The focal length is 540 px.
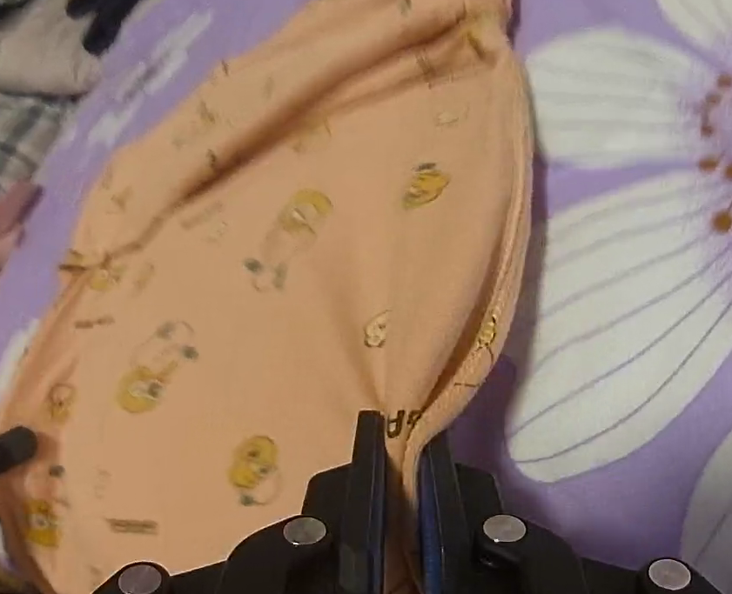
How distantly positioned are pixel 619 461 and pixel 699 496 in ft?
0.065

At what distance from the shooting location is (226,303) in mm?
214

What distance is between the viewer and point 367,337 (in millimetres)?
158

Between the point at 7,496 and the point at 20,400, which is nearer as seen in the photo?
the point at 7,496

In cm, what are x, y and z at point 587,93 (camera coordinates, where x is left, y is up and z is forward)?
(-7.4, 6.9, 16.1)

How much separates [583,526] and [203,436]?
13.2 cm

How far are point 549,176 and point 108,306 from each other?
250 millimetres

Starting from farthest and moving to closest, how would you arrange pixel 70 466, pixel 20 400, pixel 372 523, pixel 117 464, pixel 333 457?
pixel 20 400
pixel 70 466
pixel 117 464
pixel 333 457
pixel 372 523

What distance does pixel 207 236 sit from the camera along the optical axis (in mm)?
255

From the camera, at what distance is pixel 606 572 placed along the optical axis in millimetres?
68

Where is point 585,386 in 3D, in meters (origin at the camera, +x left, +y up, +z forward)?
(-0.051, -0.021, 0.117)

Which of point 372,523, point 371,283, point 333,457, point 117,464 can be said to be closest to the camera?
point 372,523

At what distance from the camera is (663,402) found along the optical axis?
103 millimetres

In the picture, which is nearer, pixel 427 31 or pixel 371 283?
pixel 371 283

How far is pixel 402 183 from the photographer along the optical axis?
7.24 inches

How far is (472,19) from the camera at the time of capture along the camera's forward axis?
206 mm

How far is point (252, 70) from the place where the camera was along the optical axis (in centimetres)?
34.6

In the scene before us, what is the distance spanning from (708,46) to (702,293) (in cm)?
9.7

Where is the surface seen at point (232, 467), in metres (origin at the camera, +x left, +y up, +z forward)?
(0.044, -0.055, 0.166)

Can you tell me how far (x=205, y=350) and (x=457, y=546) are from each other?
153 millimetres

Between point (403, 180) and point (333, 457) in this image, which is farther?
point (403, 180)

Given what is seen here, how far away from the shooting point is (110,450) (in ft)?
0.696

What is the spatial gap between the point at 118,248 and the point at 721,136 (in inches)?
12.95
